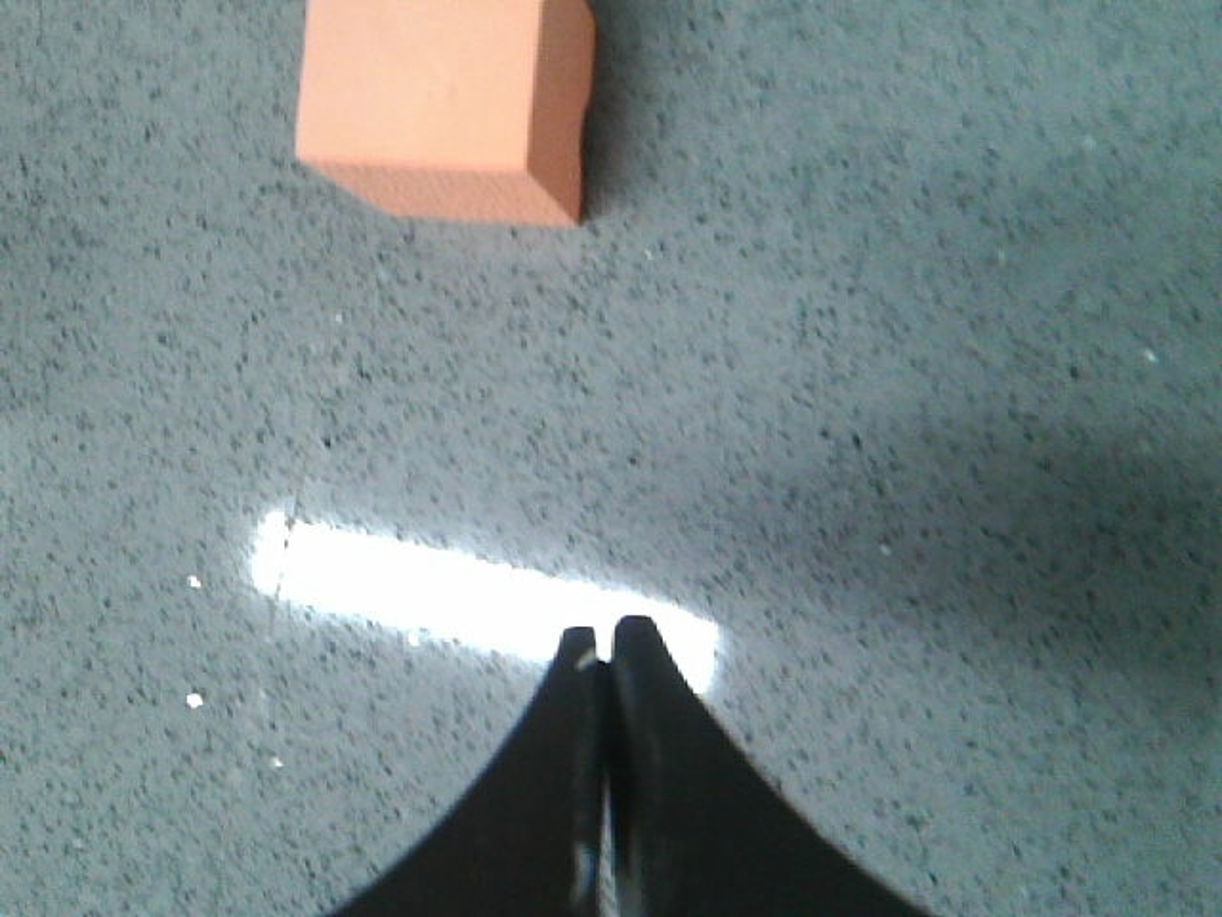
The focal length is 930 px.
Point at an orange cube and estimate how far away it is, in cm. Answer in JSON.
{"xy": [443, 106], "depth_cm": 21.3}
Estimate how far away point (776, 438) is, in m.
0.25
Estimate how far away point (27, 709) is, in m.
0.29
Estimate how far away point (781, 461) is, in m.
0.25
